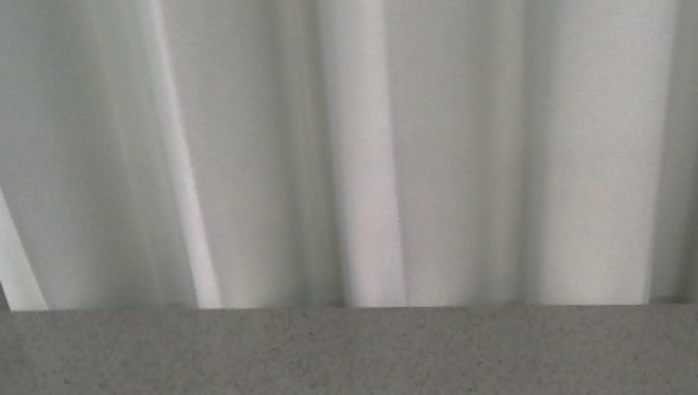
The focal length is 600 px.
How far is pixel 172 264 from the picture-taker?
60.8cm

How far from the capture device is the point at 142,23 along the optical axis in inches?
20.91

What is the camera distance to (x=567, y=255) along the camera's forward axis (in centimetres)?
54.4

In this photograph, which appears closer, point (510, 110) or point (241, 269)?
point (510, 110)

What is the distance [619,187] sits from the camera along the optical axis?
1.672 feet

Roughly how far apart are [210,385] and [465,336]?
0.225m

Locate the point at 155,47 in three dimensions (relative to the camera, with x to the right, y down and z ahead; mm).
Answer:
(-155, -119, 526)

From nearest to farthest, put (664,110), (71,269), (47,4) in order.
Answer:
1. (664,110)
2. (47,4)
3. (71,269)

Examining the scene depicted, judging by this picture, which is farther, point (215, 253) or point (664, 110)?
point (215, 253)

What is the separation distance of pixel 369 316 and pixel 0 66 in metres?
0.378

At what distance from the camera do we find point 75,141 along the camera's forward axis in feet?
1.892

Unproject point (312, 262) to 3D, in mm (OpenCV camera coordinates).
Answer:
(-34, 67, 605)

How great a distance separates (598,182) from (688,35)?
142 mm

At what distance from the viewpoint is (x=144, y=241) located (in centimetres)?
61.3

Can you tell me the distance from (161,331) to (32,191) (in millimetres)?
168

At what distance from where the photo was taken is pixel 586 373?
1.503ft

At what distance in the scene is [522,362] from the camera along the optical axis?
47.9 centimetres

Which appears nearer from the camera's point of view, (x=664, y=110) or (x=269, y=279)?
(x=664, y=110)

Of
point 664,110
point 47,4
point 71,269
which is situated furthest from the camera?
point 71,269

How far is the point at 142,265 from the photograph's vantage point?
623mm

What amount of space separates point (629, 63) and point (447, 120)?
6.17 inches

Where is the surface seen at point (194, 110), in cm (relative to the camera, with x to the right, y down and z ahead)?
(-12.7, -7.1, 53.6)

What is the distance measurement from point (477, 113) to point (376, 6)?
4.77 inches
